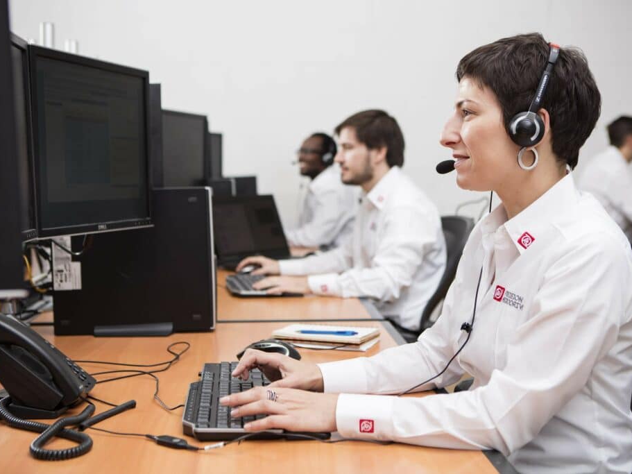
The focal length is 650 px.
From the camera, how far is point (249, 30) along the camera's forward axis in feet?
14.5

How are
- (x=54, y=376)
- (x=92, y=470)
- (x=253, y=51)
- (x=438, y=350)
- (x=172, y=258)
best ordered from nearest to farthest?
1. (x=92, y=470)
2. (x=54, y=376)
3. (x=438, y=350)
4. (x=172, y=258)
5. (x=253, y=51)

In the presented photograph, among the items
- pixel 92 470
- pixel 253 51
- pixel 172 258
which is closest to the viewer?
pixel 92 470

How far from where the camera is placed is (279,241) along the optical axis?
2.96 m

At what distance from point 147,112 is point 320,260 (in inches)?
53.6

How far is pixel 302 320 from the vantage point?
1.74 m

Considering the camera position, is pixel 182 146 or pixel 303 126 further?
pixel 303 126

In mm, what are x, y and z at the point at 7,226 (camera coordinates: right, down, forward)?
(-279, -9, 585)

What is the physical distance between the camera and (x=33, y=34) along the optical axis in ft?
14.2

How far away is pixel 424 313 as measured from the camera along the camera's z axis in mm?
2287

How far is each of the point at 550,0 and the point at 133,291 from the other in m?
3.95

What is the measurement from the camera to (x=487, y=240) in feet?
4.04

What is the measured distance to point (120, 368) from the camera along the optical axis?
1.27 meters

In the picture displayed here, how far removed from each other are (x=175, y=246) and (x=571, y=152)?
89 centimetres

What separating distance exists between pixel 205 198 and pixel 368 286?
2.78 feet

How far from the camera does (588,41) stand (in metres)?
4.57

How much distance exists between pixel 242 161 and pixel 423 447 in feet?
12.3

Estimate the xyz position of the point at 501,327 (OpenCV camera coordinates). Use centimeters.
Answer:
(32, 15, 111)

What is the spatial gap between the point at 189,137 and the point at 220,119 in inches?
77.0

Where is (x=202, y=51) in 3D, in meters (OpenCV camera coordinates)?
(-0.77, -1.27, 4.41)

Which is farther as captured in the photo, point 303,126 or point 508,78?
point 303,126

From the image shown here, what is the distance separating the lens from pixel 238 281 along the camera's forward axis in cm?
221

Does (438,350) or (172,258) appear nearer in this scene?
(438,350)
